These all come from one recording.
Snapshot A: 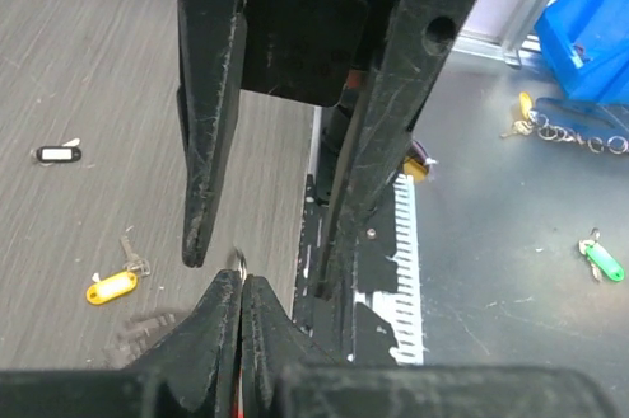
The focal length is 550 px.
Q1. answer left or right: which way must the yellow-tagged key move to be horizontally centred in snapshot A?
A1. Right

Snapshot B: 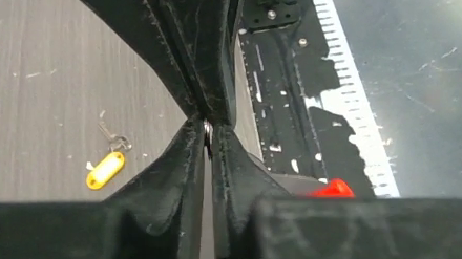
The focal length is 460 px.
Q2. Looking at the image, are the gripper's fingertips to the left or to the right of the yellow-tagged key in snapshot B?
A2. Right

